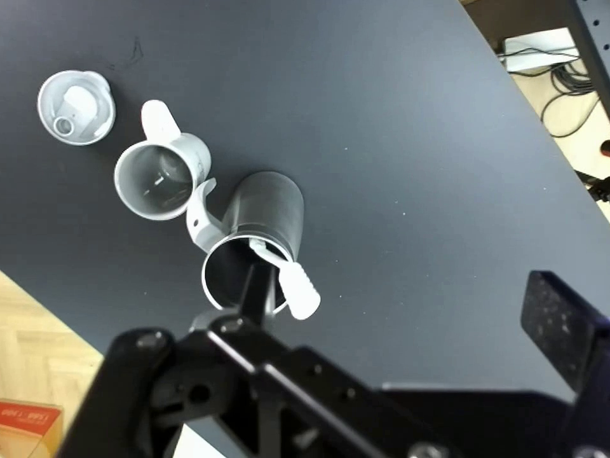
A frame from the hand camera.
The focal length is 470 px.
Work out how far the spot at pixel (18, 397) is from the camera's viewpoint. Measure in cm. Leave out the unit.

158.8

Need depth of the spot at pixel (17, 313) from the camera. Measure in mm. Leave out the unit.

1482

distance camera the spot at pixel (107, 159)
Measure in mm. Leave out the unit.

610

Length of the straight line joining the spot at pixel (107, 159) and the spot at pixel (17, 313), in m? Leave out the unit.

1.142

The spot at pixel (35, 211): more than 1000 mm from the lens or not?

No

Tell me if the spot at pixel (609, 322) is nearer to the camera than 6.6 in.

Yes

